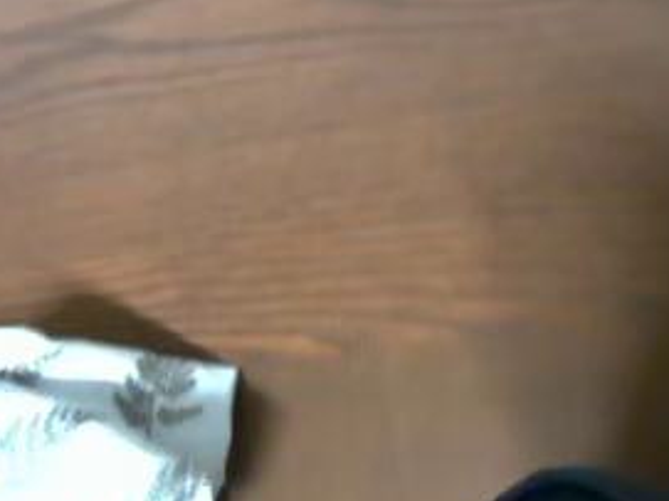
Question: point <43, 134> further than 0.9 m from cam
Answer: No.

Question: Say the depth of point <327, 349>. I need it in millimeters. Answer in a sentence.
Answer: Along the camera's viewing axis, point <327, 349> is 465 mm out.

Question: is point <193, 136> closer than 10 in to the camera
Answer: No.

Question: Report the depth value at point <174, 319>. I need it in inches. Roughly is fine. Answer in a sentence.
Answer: Measured from the camera, point <174, 319> is 20 in away.

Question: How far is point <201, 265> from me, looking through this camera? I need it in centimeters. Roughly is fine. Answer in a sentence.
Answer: Seen from the camera, point <201, 265> lies at a depth of 52 cm.

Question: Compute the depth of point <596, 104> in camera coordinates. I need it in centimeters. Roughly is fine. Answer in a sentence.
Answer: Point <596, 104> lies at roughly 45 cm from the camera.

